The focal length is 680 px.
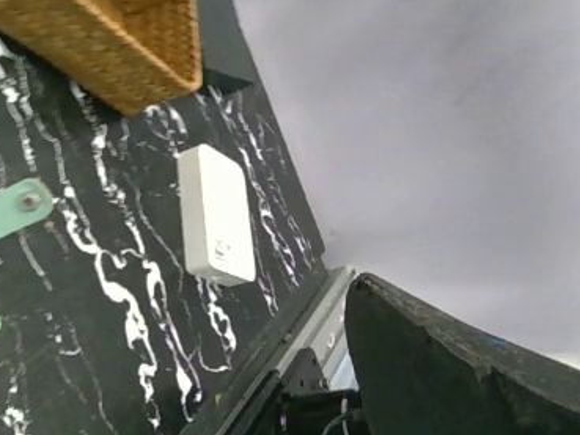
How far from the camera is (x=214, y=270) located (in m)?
0.515

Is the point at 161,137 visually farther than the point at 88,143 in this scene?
Yes

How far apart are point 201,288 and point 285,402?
0.410ft

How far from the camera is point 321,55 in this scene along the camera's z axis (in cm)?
75.6

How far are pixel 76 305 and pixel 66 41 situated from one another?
0.516 ft

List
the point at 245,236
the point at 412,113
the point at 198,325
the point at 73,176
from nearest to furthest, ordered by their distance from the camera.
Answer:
the point at 73,176 → the point at 198,325 → the point at 245,236 → the point at 412,113

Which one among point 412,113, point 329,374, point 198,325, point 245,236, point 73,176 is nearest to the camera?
point 73,176

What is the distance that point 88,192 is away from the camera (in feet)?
1.384

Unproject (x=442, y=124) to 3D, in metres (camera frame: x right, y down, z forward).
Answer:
(0.153, -0.096, 0.747)

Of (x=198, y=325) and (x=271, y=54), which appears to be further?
(x=271, y=54)

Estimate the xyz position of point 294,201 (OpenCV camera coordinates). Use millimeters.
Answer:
(2, -17, 745)

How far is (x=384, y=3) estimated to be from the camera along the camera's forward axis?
2.371 ft

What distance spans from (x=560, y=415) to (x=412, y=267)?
73.7 centimetres

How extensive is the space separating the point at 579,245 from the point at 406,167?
184 millimetres

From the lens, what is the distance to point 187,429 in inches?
18.03

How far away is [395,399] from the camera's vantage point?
0.126m

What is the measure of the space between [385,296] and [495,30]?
63.1 centimetres

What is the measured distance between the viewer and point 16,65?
0.389 meters

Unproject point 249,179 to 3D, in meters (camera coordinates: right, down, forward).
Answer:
(-0.041, -0.036, 0.655)

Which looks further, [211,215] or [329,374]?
[329,374]

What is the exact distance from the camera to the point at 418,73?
0.736 metres

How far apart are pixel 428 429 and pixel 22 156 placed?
32.4 centimetres

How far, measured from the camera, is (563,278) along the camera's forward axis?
2.517ft
